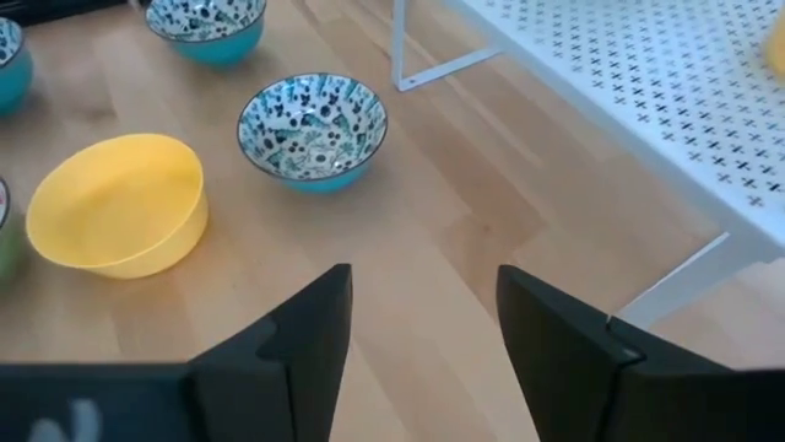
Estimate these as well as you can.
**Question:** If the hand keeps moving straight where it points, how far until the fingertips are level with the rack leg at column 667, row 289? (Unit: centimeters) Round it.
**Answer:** Around 12 centimeters to go.

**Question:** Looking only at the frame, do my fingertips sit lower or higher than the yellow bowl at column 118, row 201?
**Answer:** The fingertips are lower in the frame.

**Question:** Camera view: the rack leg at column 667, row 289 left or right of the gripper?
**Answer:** My answer: right.

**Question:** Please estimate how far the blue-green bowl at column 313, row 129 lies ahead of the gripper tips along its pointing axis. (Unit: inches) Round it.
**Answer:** The blue-green bowl at column 313, row 129 is 11 inches ahead.

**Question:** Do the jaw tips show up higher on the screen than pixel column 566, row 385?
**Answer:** Yes.

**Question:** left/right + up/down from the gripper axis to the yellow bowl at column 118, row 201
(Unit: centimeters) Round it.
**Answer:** It's 25 centimeters left and 5 centimeters down.

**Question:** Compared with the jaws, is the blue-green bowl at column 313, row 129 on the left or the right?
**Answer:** left

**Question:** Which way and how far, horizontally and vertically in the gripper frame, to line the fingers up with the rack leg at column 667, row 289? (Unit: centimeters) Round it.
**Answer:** You'd move 16 centimeters right and 7 centimeters down.

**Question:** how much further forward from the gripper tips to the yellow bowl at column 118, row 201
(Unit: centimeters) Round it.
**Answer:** Looks like 23 centimeters.

